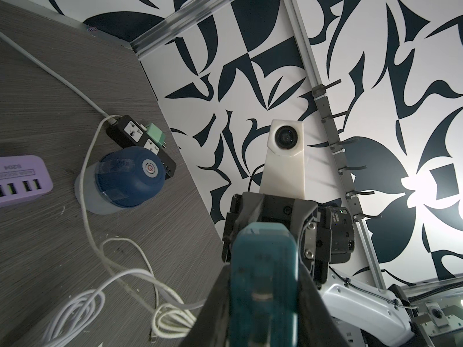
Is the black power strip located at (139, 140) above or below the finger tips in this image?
above
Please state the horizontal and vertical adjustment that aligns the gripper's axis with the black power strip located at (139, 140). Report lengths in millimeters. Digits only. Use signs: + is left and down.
[261, 53]
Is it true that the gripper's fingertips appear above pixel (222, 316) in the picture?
yes
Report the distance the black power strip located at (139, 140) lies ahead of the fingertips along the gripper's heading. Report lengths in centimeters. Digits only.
33.7
